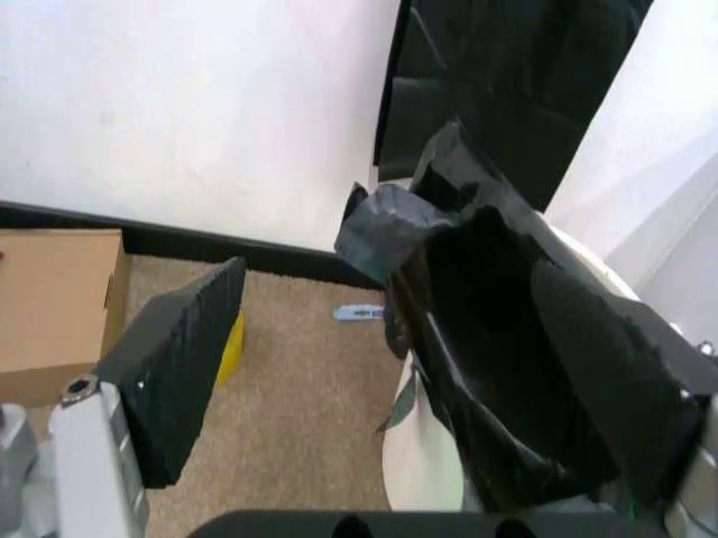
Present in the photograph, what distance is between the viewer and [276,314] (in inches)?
22.25

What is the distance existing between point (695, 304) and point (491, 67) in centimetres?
55.6

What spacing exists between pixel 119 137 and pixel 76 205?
115 mm

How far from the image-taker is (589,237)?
63.1cm

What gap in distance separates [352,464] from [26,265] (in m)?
0.463

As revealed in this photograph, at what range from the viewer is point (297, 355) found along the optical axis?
538mm

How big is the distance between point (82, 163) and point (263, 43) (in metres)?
0.274

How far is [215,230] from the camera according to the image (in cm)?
54.9

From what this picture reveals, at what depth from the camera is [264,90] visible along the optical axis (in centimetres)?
44.8

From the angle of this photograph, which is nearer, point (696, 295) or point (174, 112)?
point (174, 112)

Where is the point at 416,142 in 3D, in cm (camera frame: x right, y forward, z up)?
(8.0, 49.3, 13.1)

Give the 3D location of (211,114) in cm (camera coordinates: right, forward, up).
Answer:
(-18.5, 45.7, 14.9)

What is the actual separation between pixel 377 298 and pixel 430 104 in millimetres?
263

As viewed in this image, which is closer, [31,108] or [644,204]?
[31,108]

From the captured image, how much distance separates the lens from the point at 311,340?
55.7 centimetres

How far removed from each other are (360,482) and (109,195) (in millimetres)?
450

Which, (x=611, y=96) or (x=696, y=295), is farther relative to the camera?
(x=696, y=295)

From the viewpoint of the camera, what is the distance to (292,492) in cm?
43.2

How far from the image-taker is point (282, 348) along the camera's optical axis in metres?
0.537

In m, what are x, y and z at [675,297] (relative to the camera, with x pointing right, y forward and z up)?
(0.596, 0.677, -0.036)

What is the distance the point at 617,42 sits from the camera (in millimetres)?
454
